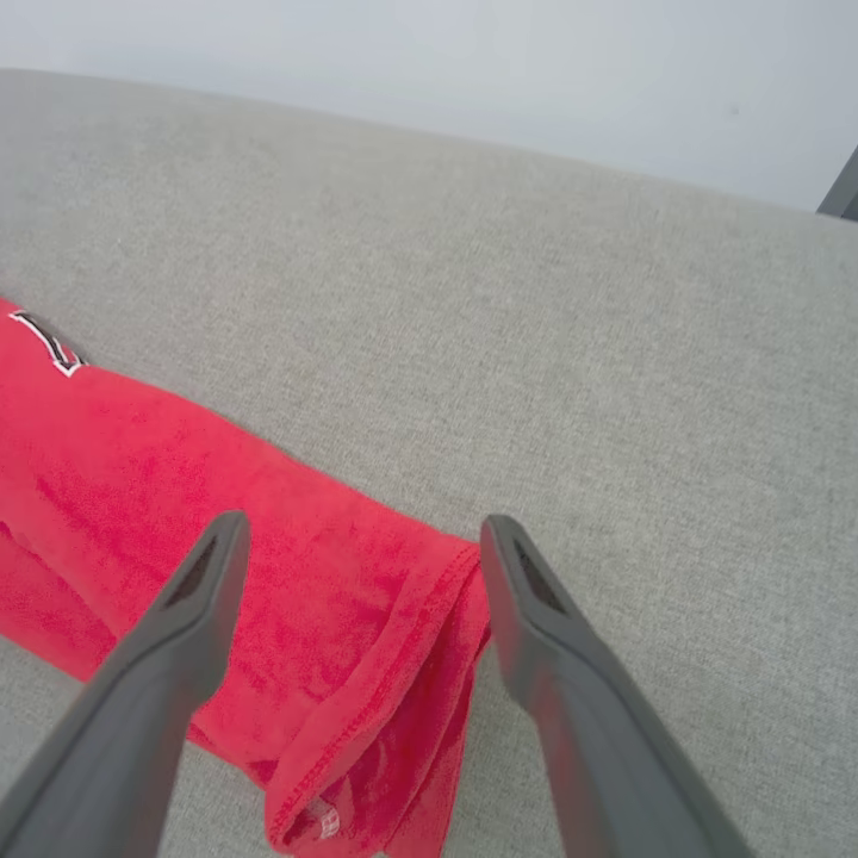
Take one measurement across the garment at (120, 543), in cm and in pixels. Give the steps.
Physical size ≈ 12.0 cm
Opposite edges: (51, 663), (200, 407)
Size in pixels = √((200 - 51)² + (663 - 407)²) = 296 px
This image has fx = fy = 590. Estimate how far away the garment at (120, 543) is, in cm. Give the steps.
Distance from the camera = focal length × physical size / size in pixels = 590 × 12.0 / 296 = 23.9 cm
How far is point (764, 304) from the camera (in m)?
0.293
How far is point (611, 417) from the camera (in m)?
0.262
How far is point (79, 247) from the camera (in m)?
0.355
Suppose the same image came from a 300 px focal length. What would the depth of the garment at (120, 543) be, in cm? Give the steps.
Distance from the camera = focal length × physical size / size in pixels = 300 × 12.0 / 296 = 12.2 cm
